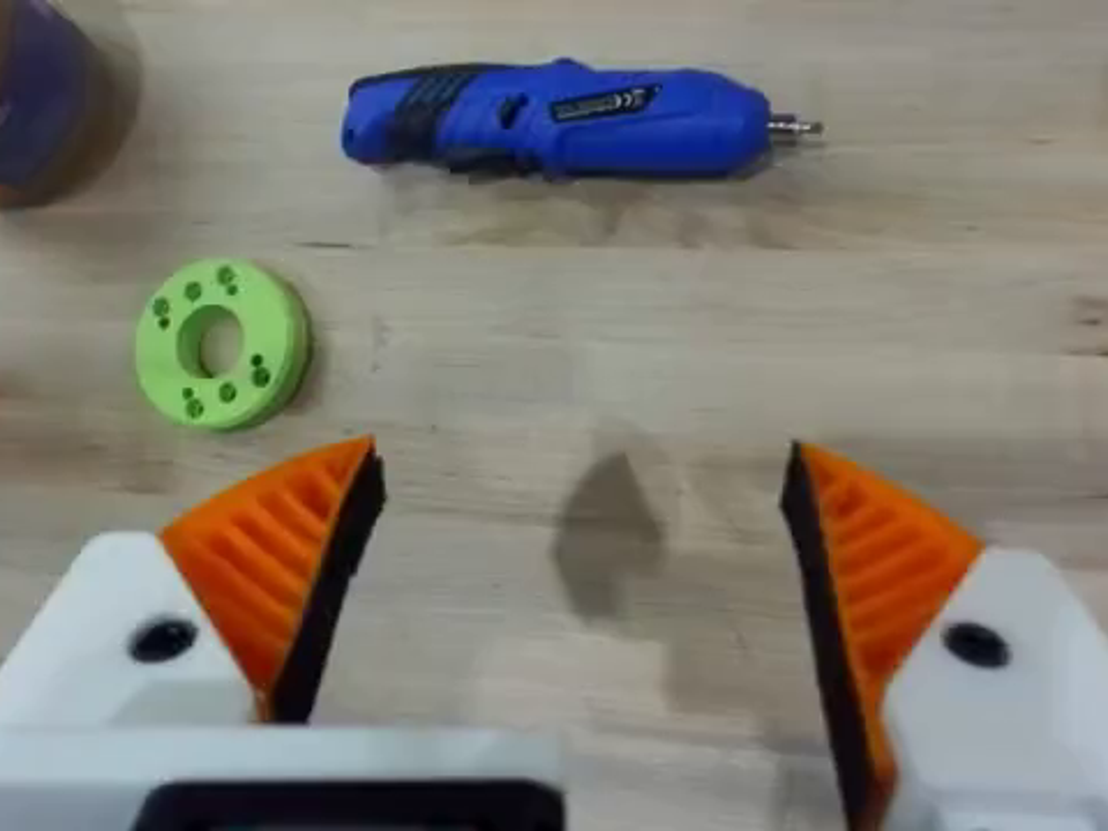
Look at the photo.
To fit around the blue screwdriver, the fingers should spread 5.2 centimetres.
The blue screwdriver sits 38.5 centimetres from the camera.
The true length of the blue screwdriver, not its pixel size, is 22.7 centimetres.
